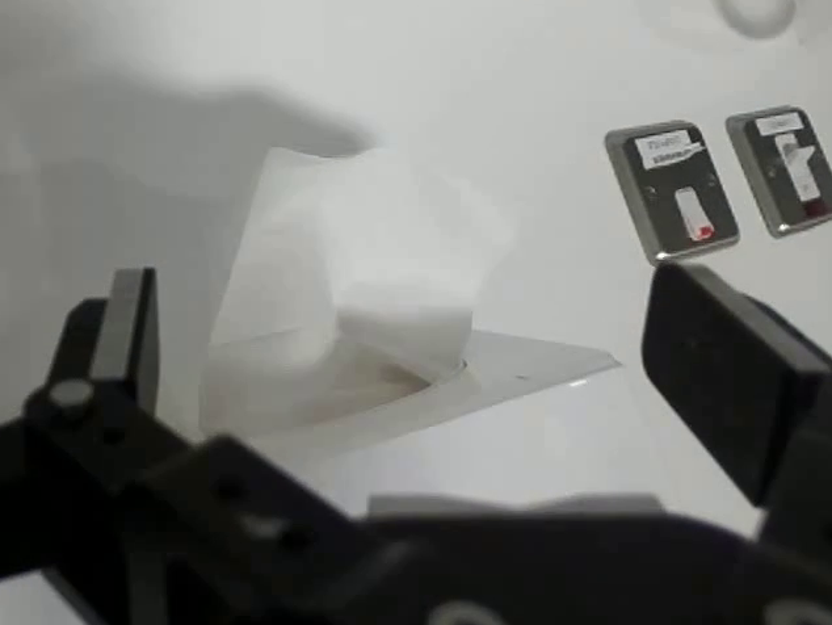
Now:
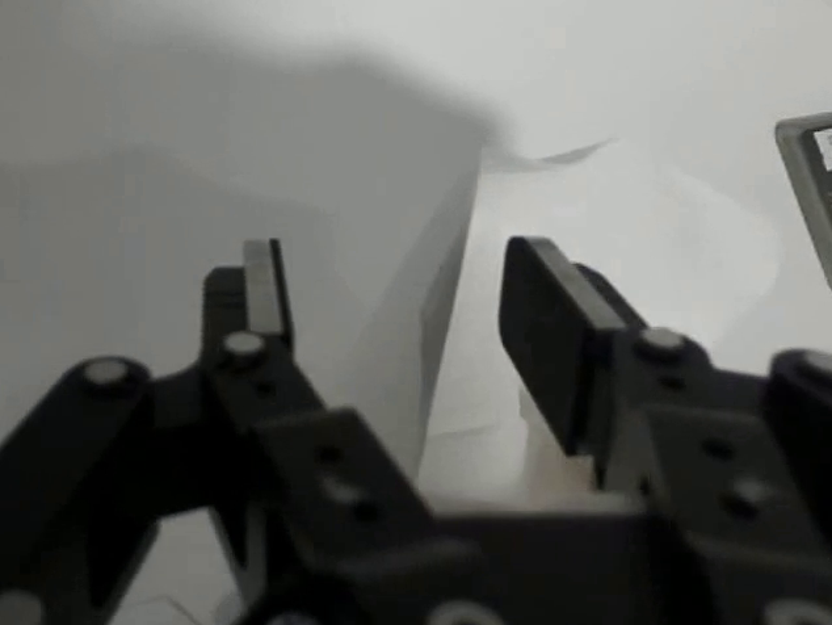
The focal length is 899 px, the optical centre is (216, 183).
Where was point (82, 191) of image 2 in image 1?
[43, 187]
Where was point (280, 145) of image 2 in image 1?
[190, 154]
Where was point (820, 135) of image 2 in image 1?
[641, 142]
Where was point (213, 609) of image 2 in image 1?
hidden
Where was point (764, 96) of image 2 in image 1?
[595, 111]
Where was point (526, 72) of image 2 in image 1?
[389, 97]
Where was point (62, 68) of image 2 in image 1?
[29, 103]
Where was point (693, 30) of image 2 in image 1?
[534, 61]
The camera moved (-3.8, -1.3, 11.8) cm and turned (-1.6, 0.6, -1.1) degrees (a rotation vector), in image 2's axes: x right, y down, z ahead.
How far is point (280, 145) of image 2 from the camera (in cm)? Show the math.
Same point in image 1: (190, 154)
Lens distortion: small
Corrected for the turn = (190, 154) rotated by (1.6, -0.6, 1.1) degrees = (181, 128)
Disparity in x = 181 - 280 = -99 px
Pixels from centre = 181 - 216 = -35 px
Depth = (focal length * move right - pixels from centre * move ahead) / disparity = (899 * (-3.8) - (-35) * 11.8) / (-99) = (-3416.2 - (-413)) / (-99) = -3003.2 / (-99) = 30.3 cm
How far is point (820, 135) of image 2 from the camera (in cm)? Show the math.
Same point in image 1: (641, 142)
Lens distortion: small
Corrected for the turn = (641, 142) rotated by (1.6, -0.6, 1.1) degrees = (631, 125)
Disparity in x = 631 - 820 = -189 px
Pixels from centre = 631 - 216 = 415 px
Depth = (focal length * move right - pixels from centre * move ahead) / disparity = (899 * (-3.8) - 415 * 11.8) / (-189) = (-3416.2 - 4897) / (-189) = -8313.2 / (-189) = 44.0 cm
